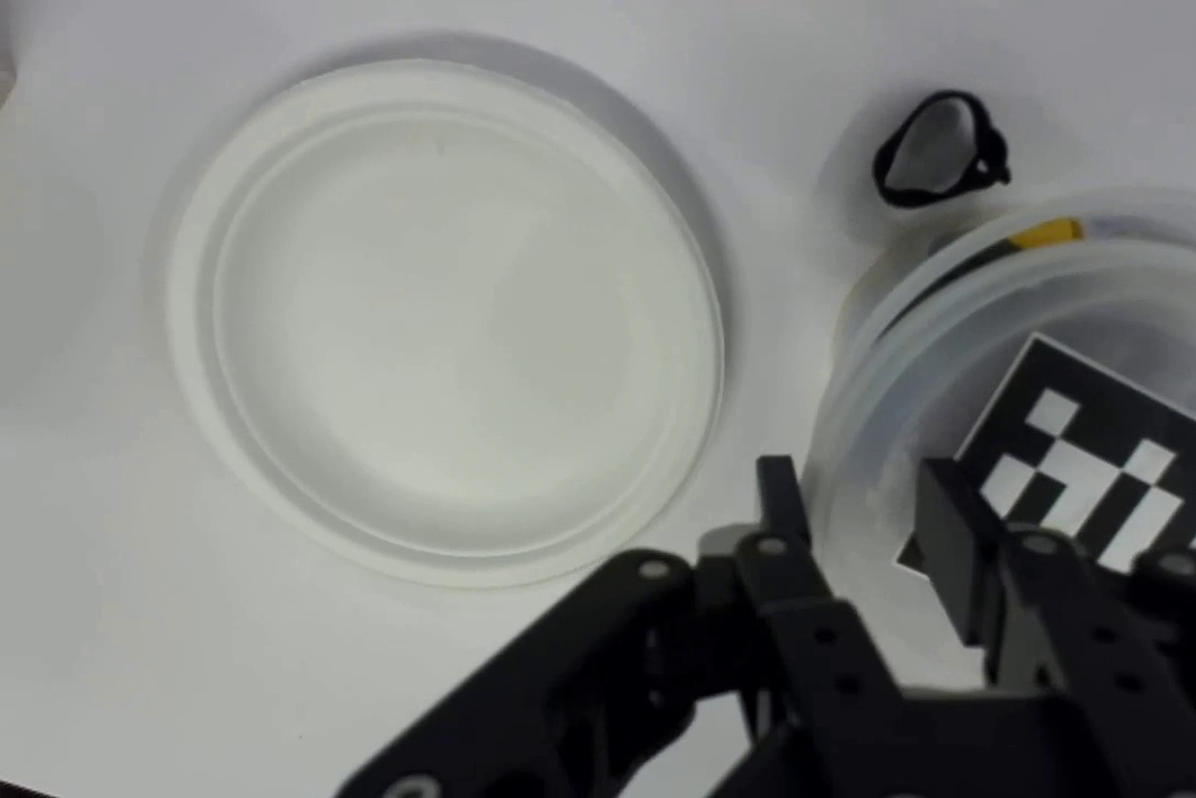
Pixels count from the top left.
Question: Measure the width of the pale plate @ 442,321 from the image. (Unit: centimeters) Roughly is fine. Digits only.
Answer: 15

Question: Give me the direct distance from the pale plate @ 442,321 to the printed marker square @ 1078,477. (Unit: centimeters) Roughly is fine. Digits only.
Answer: 17

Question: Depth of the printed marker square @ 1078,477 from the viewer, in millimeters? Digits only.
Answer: 170

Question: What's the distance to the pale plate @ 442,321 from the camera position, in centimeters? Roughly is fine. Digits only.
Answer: 23

